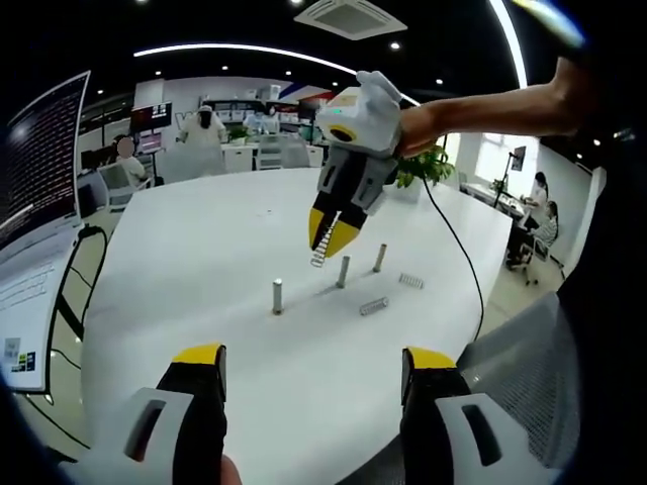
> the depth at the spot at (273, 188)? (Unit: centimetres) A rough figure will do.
Approximately 83 centimetres.
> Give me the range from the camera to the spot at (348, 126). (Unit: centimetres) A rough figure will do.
Approximately 16 centimetres.
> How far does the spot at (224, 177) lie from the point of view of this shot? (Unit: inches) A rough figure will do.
Approximately 38 inches.
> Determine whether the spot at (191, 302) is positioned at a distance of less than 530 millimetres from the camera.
Yes.
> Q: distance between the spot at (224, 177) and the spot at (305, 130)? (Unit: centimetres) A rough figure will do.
Approximately 366 centimetres.
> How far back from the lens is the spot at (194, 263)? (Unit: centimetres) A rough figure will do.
Approximately 37 centimetres.
